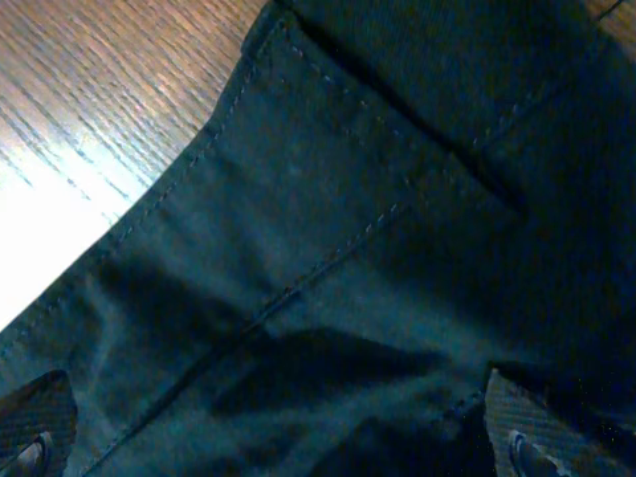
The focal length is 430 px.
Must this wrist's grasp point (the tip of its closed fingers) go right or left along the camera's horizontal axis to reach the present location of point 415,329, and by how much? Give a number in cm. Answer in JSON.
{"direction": "right", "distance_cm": 3.3}

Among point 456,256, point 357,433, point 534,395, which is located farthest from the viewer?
point 357,433

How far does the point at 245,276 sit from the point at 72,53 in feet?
0.249

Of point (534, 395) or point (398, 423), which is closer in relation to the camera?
point (534, 395)

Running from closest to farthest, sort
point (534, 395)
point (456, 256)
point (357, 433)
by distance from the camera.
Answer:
point (534, 395), point (456, 256), point (357, 433)

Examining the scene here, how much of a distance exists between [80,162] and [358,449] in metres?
0.116

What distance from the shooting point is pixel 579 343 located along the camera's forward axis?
103 millimetres

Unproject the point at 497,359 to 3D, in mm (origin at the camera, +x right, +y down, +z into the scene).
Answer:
(43, 29, 108)

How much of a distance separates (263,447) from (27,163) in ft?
0.367

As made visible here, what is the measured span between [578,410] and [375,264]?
49 millimetres

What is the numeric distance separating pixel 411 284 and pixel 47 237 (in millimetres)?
111

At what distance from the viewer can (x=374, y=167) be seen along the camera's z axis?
0.102m

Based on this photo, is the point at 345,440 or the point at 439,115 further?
the point at 345,440

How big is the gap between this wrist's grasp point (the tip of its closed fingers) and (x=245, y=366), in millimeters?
31

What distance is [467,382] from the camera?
0.111 m

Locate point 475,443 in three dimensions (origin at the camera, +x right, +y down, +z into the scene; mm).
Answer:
(41, 54, 116)

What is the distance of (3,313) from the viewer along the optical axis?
0.142m

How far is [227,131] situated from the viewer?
107 mm

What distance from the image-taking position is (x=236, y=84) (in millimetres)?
103

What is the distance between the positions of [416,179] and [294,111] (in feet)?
0.107

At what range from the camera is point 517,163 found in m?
0.097

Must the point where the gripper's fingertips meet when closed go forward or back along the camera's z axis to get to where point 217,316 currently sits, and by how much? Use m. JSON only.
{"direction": "forward", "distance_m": 0.027}

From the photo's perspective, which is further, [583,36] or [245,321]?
[245,321]

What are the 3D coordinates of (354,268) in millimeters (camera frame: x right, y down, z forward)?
(9, 7, 109)

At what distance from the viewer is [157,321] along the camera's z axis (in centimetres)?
12.6

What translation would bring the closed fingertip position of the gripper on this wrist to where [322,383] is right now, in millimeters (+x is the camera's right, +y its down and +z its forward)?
(10, 6, 24)

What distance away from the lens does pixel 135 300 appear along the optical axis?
4.95 inches
